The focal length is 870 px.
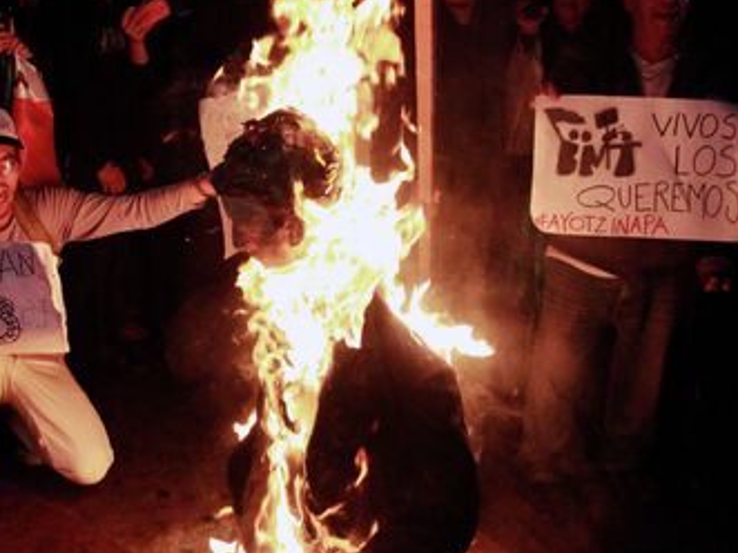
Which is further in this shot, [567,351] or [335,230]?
[567,351]

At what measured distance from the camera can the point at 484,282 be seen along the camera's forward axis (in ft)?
20.3

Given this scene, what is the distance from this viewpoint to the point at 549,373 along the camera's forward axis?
17.5 feet

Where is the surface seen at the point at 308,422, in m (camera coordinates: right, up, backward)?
(-0.25, -0.61, -3.65)

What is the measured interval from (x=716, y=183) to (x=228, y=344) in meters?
3.15

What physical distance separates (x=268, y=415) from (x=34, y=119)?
8.50ft

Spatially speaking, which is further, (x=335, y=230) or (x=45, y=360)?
(x=45, y=360)

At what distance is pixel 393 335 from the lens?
9.71 feet

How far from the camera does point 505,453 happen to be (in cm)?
585

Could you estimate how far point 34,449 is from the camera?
5057mm

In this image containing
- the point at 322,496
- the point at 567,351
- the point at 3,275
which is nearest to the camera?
the point at 322,496

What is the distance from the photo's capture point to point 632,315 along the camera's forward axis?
511cm

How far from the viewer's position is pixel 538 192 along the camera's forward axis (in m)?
4.93

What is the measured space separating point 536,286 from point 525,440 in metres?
0.96

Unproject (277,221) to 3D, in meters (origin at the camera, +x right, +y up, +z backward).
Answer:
(-0.35, 0.21, -3.29)

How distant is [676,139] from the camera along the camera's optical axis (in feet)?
16.1

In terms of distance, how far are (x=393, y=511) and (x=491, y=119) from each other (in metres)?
3.47

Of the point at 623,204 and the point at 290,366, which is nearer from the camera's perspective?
the point at 290,366

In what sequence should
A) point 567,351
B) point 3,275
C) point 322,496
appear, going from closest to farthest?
1. point 322,496
2. point 3,275
3. point 567,351

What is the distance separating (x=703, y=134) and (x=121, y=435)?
401 centimetres

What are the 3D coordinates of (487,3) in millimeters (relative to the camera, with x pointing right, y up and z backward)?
(789, 1843, -5945)

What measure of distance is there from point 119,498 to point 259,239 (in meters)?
2.53

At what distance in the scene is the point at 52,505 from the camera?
4997mm
